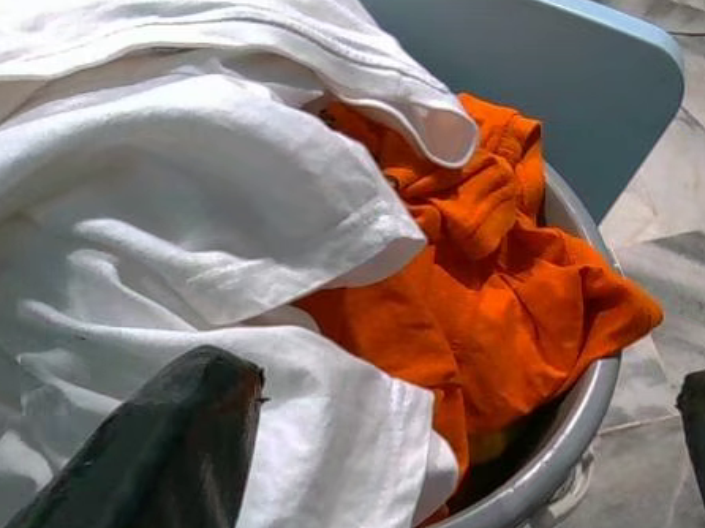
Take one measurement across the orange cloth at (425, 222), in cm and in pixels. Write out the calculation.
True size ≈ 17.2 cm
Endpoints: (331, 105), (560, 391)
Size in the image = √((560 - 331)² + (391 - 105)²) = 366 px
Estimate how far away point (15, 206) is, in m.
0.185
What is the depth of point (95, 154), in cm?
18.7
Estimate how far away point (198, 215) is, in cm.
20.5
